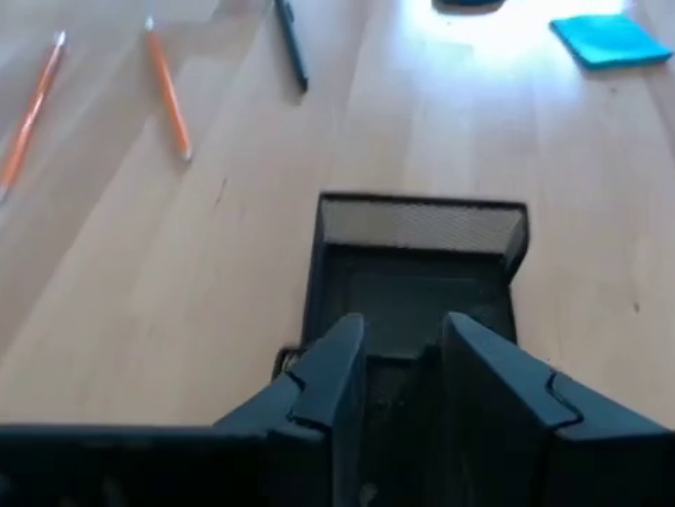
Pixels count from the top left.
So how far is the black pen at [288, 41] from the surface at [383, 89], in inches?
3.8 inches.
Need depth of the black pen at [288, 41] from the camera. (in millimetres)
389 millimetres.
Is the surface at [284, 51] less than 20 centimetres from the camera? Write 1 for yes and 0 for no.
0
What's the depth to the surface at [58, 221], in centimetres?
28.7 centimetres.
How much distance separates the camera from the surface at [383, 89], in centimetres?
36.2 centimetres.
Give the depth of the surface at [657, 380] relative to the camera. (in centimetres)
22.8 centimetres.
